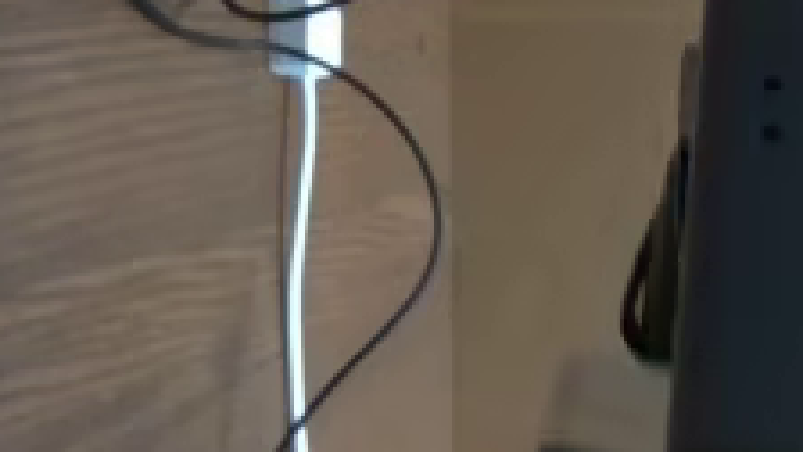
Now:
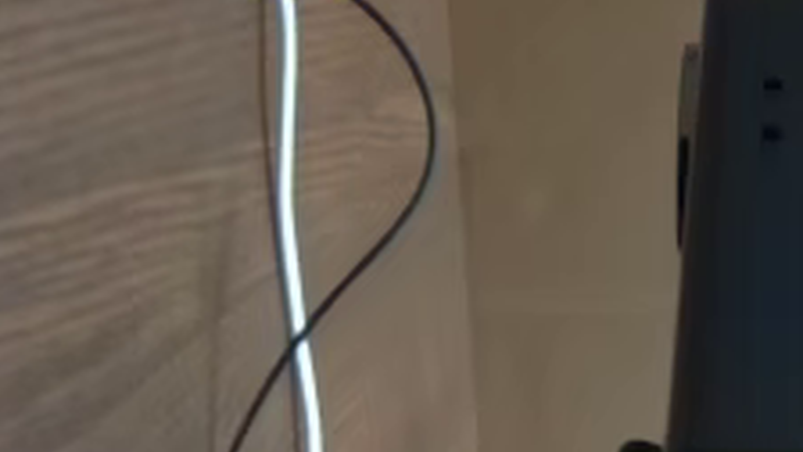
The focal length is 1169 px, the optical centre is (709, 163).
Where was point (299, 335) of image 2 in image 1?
[301, 415]
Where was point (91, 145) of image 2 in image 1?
[132, 219]
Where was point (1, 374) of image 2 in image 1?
[40, 423]
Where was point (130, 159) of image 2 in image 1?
[164, 235]
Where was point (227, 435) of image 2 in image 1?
out of view
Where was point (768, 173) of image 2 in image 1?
on the gripper
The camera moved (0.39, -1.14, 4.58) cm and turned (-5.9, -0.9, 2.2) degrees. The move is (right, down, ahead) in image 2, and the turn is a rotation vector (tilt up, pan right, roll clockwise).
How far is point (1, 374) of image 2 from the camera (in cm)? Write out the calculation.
In image 1: (40, 423)
Lens distortion: too large to triangulate
Estimated depth ≈ 39.6 cm
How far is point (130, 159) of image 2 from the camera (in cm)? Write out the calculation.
In image 1: (164, 235)
Lens distortion: small
With the camera's turn undone = (164, 235) rotated by (5.9, 0.9, -2.2) degrees = (188, 135)
Disparity in x = 188 - 130 = 58 px
Pixels from centre = 188 - 709 = -521 px
Depth = (focal length * move right - pixels from centre * move ahead) / disparity = (1169 * 0.39 - (-521) * 4.58) / 58 = (455.91 - (-2386.18)) / 58 = 2842.09 / 58 = 49.0 cm
